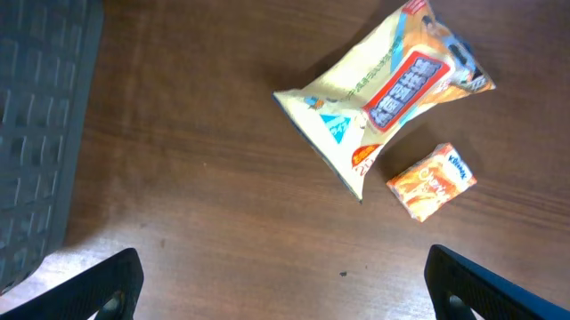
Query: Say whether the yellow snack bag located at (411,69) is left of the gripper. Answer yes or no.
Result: no
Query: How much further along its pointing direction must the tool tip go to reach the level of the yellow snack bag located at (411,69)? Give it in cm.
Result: approx. 22.0 centimeters
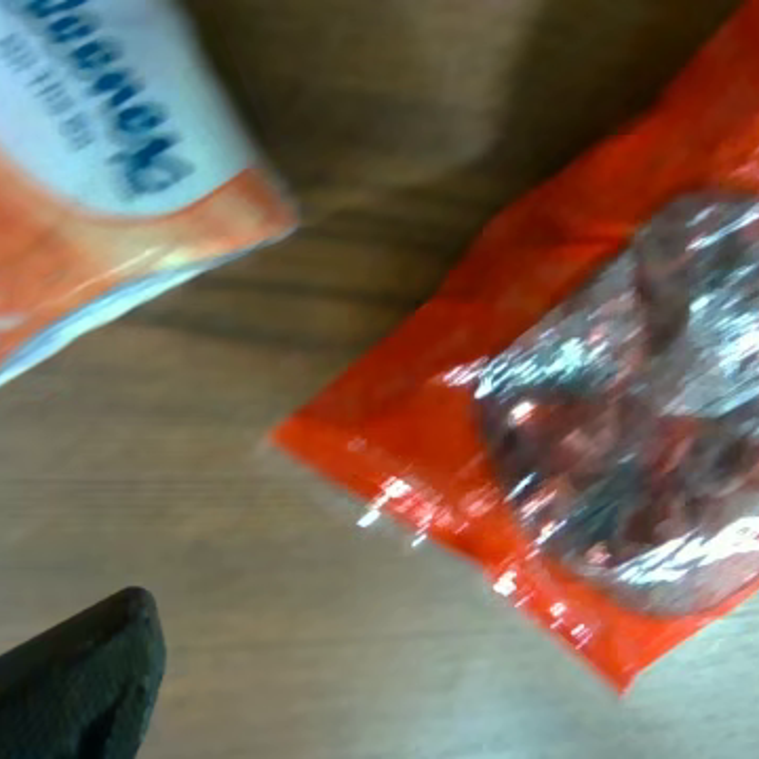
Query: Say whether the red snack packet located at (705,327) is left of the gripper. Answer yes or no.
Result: no
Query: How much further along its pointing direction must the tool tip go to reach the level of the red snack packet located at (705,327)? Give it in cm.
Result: approx. 3.0 centimeters
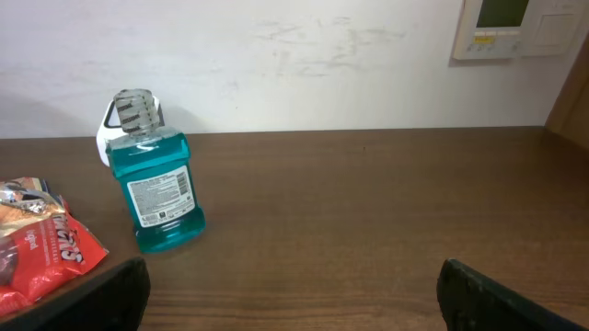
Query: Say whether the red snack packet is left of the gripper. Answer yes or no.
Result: yes
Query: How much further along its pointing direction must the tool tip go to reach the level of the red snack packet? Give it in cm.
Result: approx. 15.7 centimeters
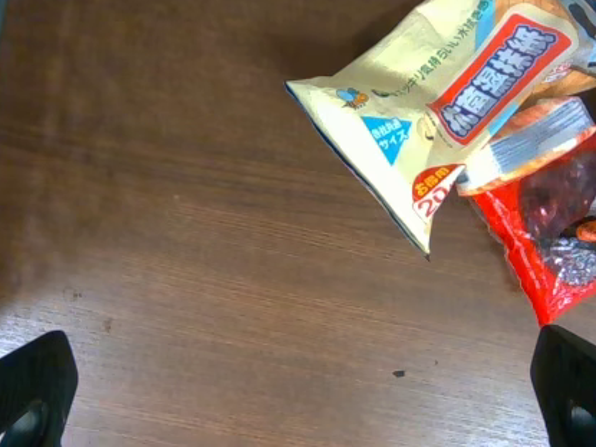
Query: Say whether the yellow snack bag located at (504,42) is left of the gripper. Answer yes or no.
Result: no
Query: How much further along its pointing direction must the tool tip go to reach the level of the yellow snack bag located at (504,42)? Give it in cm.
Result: approx. 22.3 centimeters
